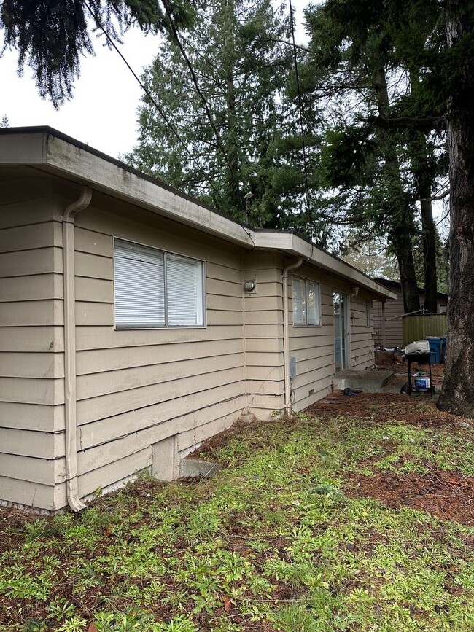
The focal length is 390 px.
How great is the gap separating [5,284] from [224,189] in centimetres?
1128

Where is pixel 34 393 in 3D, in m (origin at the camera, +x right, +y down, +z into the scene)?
(-1.51, 0.58, 2.91)

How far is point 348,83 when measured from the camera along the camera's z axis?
12273 millimetres

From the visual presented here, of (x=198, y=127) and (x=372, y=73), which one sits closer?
(x=372, y=73)

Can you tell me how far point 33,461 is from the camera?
9.48 feet

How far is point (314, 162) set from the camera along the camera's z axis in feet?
39.2

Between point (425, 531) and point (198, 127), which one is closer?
point (425, 531)

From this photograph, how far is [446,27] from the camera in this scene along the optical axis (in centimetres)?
559

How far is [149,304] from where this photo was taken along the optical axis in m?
3.91

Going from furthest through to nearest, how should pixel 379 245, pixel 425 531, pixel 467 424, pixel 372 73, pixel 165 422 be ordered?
1. pixel 379 245
2. pixel 372 73
3. pixel 467 424
4. pixel 165 422
5. pixel 425 531

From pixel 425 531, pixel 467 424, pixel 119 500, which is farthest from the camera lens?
pixel 467 424

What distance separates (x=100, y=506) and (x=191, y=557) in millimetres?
1037

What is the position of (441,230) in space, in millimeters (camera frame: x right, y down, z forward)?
(8985, -3748, 17141)

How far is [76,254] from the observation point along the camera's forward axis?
10.1ft

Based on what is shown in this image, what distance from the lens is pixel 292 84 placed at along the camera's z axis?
12352mm

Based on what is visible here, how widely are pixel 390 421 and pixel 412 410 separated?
0.83 metres

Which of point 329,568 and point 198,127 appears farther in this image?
point 198,127

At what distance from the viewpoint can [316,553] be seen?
7.89ft

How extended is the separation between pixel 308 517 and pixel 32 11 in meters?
5.54

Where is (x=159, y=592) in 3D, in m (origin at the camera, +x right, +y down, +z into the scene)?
(-0.41, 1.46, 2.06)

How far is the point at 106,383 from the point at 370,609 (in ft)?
7.89

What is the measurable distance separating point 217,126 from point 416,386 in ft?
37.3

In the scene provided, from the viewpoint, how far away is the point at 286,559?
7.76ft
